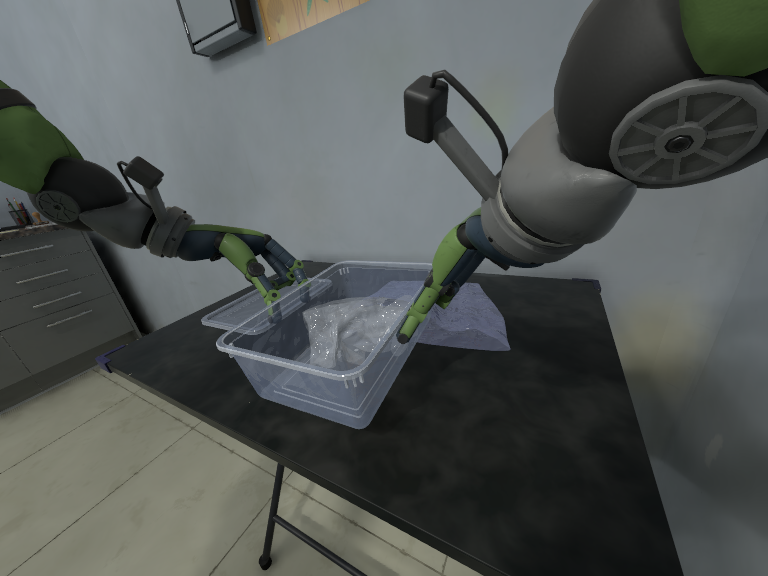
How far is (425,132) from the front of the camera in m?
0.154

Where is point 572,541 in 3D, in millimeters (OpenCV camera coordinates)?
(136, 183, 207)

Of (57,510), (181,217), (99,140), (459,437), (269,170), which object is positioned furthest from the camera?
(99,140)

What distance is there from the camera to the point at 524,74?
51.5 cm

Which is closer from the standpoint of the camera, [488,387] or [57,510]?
[488,387]

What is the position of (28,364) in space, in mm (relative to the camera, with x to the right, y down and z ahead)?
(-1986, 427, 1600)

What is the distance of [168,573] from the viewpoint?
32.79 inches

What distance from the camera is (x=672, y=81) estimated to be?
76 mm

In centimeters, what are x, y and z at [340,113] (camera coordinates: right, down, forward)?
(-10.7, -43.0, 70.6)

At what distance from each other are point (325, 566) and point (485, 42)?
1311 mm

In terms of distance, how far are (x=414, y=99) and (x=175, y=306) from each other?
83.93 inches

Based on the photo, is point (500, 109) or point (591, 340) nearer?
point (591, 340)

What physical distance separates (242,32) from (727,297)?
45.34 inches

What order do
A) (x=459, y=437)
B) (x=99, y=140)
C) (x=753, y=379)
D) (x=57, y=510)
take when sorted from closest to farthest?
(x=459, y=437) < (x=753, y=379) < (x=57, y=510) < (x=99, y=140)

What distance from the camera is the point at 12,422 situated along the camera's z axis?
1.501m

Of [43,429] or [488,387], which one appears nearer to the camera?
[488,387]

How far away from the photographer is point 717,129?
79 mm

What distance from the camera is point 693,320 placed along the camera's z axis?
535 mm

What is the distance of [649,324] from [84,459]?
205.2cm

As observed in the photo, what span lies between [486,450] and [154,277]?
214.3 centimetres

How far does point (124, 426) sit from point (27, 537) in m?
0.452

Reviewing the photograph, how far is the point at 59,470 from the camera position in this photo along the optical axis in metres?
1.197

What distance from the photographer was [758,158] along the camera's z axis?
0.281ft
